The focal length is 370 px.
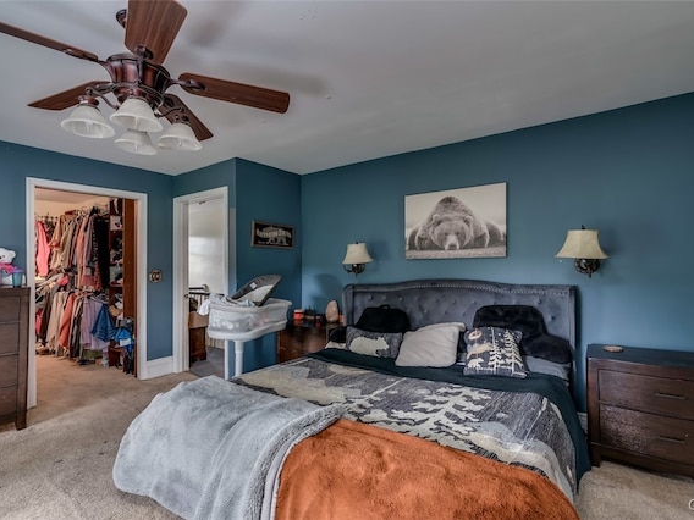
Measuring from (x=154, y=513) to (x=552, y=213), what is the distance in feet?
11.0

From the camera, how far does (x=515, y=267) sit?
10.5 feet

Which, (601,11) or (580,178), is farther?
(580,178)

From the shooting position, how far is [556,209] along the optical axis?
304cm

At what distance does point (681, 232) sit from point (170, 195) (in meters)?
5.00

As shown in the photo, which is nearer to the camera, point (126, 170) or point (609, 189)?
point (609, 189)

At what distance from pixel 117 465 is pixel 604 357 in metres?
3.00

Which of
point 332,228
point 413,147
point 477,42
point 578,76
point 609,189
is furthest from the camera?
point 332,228

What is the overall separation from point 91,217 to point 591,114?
5895 mm

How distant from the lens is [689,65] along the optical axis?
2.21 m

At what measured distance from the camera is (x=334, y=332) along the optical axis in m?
3.56

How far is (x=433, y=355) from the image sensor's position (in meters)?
2.87

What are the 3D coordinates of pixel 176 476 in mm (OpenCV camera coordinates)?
(-787, 1001, 1729)

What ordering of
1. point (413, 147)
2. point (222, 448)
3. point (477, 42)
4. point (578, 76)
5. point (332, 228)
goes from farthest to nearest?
point (332, 228) > point (413, 147) > point (578, 76) > point (477, 42) > point (222, 448)

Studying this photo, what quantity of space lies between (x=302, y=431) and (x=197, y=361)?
4.09 m

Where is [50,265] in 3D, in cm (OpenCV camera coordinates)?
(-472, 9, 596)

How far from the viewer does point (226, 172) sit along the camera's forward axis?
13.3 ft

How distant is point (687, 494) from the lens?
211 centimetres

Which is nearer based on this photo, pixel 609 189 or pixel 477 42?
pixel 477 42

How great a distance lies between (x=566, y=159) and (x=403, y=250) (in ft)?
5.27

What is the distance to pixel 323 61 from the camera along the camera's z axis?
212 cm

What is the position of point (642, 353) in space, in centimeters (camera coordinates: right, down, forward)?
(198, 63, 251)

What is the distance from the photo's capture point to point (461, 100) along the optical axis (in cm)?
266
